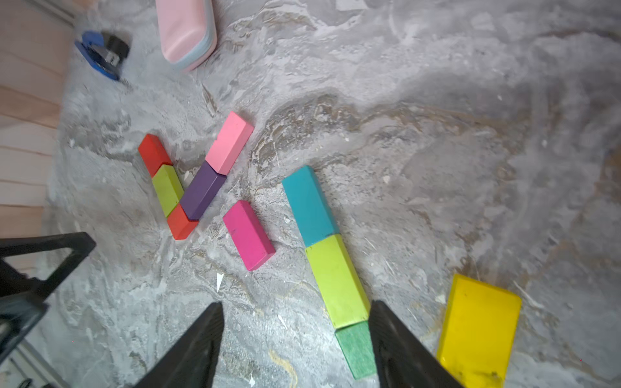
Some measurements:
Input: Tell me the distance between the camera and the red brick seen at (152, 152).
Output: About 29.5cm from the camera.
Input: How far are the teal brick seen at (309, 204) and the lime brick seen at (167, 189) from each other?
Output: About 19.6cm.
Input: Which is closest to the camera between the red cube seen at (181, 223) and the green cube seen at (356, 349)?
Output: Closer: the green cube
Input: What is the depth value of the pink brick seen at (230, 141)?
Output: 23.4cm.
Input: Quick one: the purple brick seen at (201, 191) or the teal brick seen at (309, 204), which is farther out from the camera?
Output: Probably the purple brick.
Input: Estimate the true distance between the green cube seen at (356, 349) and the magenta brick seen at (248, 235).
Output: About 12.5cm.
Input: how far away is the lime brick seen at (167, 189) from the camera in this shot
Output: Roughly 27.4cm from the viewpoint.
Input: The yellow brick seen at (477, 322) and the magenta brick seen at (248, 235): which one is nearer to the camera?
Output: It's the yellow brick.
